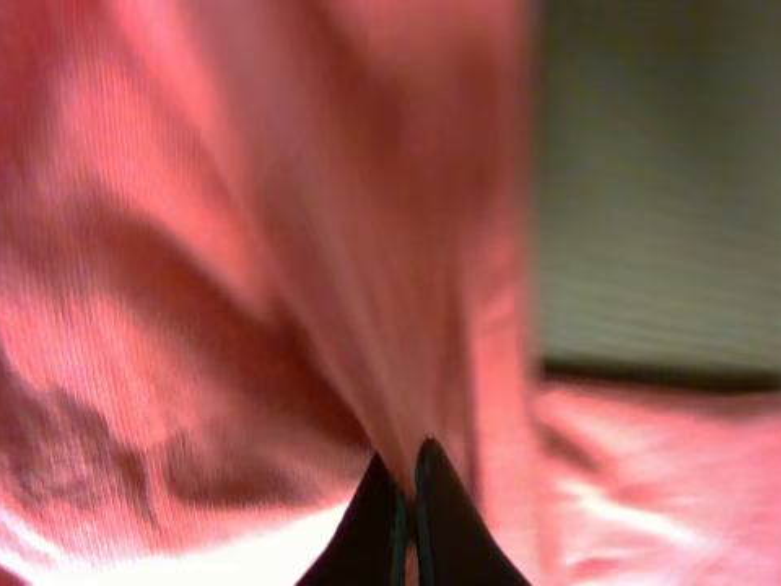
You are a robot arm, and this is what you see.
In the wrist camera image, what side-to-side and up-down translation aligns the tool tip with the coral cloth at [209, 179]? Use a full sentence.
For the TCP to aim directly at the coral cloth at [209, 179], the required in-plane correction is 0.044 m left and 0.045 m up.
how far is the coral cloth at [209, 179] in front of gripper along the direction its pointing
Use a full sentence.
The along-axis distance from the fingertips to the coral cloth at [209, 179] works out to 0.044 m.
